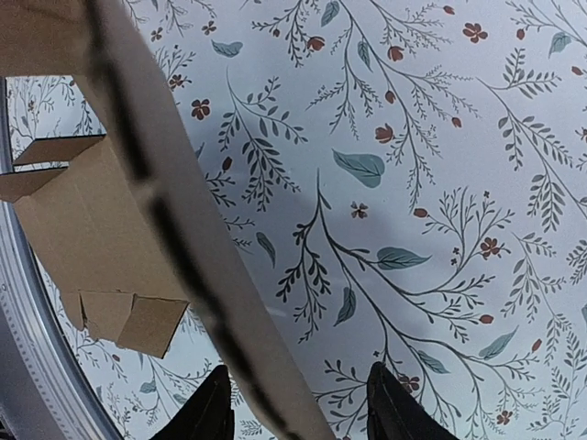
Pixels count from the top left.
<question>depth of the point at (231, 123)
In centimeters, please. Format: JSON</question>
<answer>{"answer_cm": 20.5}</answer>
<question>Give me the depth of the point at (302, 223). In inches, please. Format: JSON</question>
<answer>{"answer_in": 7.8}</answer>
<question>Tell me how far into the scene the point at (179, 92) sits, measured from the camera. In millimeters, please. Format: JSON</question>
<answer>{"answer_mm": 215}</answer>
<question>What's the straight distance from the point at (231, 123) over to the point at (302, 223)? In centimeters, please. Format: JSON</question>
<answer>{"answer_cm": 8.4}</answer>
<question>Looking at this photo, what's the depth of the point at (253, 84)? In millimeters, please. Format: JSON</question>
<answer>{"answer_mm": 200}</answer>
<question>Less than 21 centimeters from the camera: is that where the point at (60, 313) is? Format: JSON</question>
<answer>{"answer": false}</answer>
